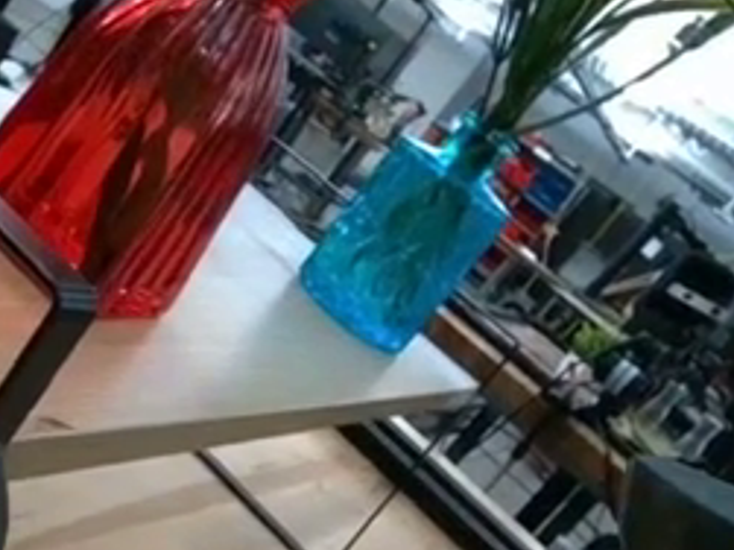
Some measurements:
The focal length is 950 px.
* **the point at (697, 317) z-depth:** 62 centimeters
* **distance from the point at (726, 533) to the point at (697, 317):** 56 centimeters
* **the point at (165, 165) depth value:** 24 centimeters
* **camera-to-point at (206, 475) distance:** 54 centimeters
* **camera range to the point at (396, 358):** 42 centimeters
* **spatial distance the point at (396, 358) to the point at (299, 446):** 28 centimeters
